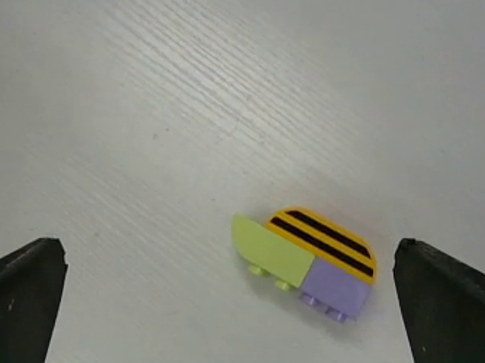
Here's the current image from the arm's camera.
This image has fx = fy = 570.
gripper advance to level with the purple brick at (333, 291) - 6.1 cm.
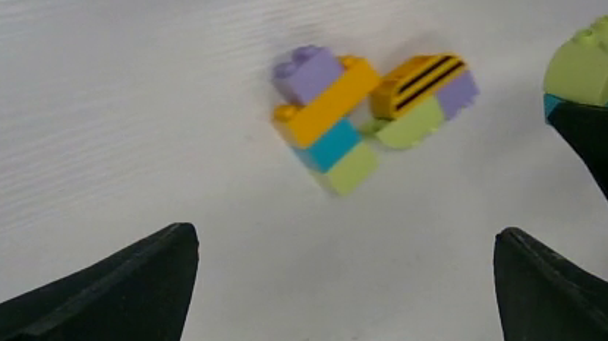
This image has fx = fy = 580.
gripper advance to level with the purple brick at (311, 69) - 16.9 cm.
